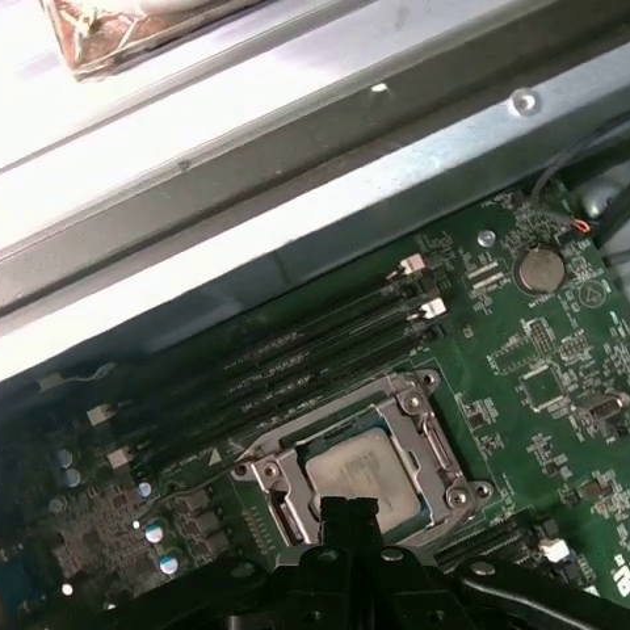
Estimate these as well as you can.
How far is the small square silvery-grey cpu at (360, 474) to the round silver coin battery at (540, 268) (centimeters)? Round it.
12

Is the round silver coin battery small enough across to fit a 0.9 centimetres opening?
No

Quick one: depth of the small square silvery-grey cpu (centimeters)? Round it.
23

